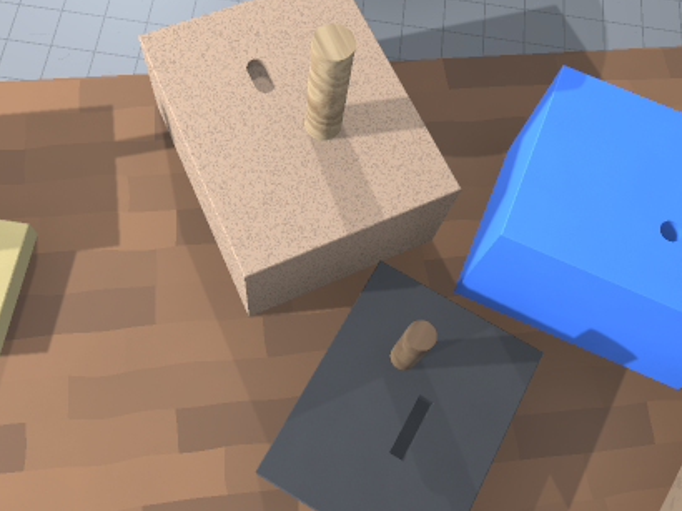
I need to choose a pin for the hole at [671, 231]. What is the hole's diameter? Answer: 0.9 cm
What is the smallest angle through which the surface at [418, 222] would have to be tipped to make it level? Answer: 90 deg
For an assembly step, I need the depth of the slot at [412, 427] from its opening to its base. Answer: 0.8 cm
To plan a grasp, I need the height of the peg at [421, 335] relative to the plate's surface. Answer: 4.0 cm
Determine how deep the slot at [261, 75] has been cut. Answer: 0.5 cm
